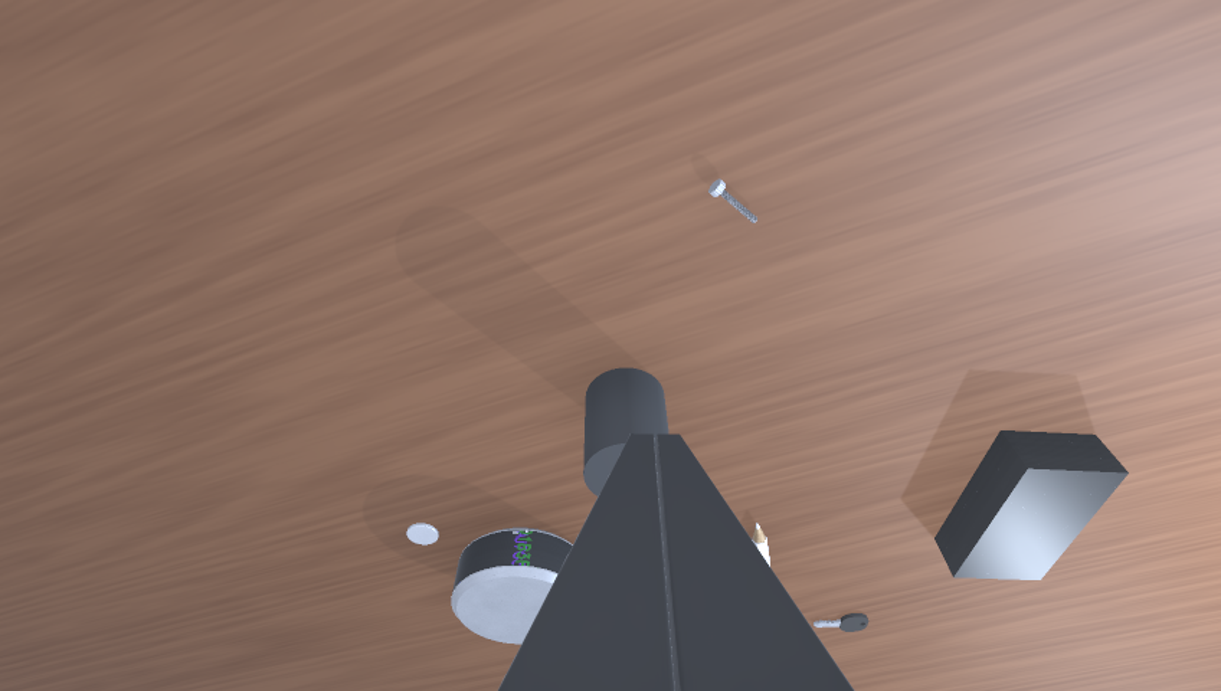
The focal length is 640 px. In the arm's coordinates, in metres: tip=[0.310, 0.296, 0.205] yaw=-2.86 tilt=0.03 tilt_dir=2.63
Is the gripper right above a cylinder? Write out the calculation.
Cylinder: at (618, 416)
Where the gripper would land: (628, 167)
Gap right in the picture ≈ -0.003 m
Gap up in the picture ≈ -0.106 m
Picture right, in the arm's axes = (cos(yaw), sin(yaw)) = (cos(-2.86), sin(-2.86)) = (-0.961, -0.278)
Picture up, in the arm's axes = (-sin(yaw), cos(yaw)) = (0.278, -0.961)
Move = gap right * picture right + gap up * picture up = -0.003 * (-0.961, -0.278) + (-0.106) * (0.278, -0.961) = (-0.027, 0.103) m
Target = tip + move = (0.310, 0.296) + (-0.027, 0.103) = (0.283, 0.399) m
Distance to move = sqrt((-0.027)^2 + 0.103^2) = 0.106 m
Lined up (within 0.02 m)? 0.106 >= 0.02, so no
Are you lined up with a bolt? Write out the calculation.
Bolt: at (720, 190)
Where the gripper would land: (628, 167)
Gap right in the picture ≈ 0.038 m
Gap up in the picture ≈ -0.006 m
Picture right, in the arm's axes = (cos(yaw), sin(yaw)) = (cos(-2.86), sin(-2.86)) = (-0.961, -0.278)
Picture up, in the arm's axes = (-sin(yaw), cos(yaw)) = (0.278, -0.961)
Move = gap right * picture right + gap up * picture up = 0.038 * (-0.961, -0.278) + (-0.006) * (0.278, -0.961) = (-0.038, -0.005) m
Target = tip + move = (0.310, 0.296) + (-0.038, -0.005) = (0.272, 0.291) m
Distance to move = sqrt((-0.038)^2 + (-0.005)^2) = 0.038 m
Lined up (within 0.02 m)? 0.038 >= 0.02, so no
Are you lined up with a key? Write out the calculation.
Key: at (845, 622)
Where the gripper would land: (628, 167)
Gap right in the picture ≈ 0.173 m
Gap up in the picture ≈ -0.346 m
Picture right, in the arm's axes = (cos(yaw), sin(yaw)) = (cos(-2.86), sin(-2.86)) = (-0.961, -0.278)
Picture up, in the arm's axes = (-sin(yaw), cos(yaw)) = (0.278, -0.961)
Move = gap right * picture right + gap up * picture up = 0.173 * (-0.961, -0.278) + (-0.346) * (0.278, -0.961) = (-0.262, 0.284) m
Target = tip + move = (0.310, 0.296) + (-0.262, 0.284) = (0.048, 0.580) m
Distance to move = sqrt((-0.262)^2 + 0.284^2) = 0.386 m
Lined up (within 0.02 m)? 0.386 >= 0.02, so no
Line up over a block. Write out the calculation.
Block: at (1027, 504)
Where the gripper would land: (628, 167)
Gap right in the picture ≈ 0.226 m
Gap up in the picture ≈ -0.179 m
Picture right, in the arm's axes = (cos(yaw), sin(yaw)) = (cos(-2.86), sin(-2.86)) = (-0.961, -0.278)
Picture up, in the arm's axes = (-sin(yaw), cos(yaw)) = (0.278, -0.961)
Move = gap right * picture right + gap up * picture up = 0.226 * (-0.961, -0.278) + (-0.179) * (0.278, -0.961) = (-0.267, 0.109) m
Target = tip + move = (0.310, 0.296) + (-0.267, 0.109) = (0.043, 0.405) m
Distance to move = sqrt((-0.267)^2 + 0.109^2) = 0.288 m
Already lined up (within 0.02 m)? 0.288 >= 0.02, so no
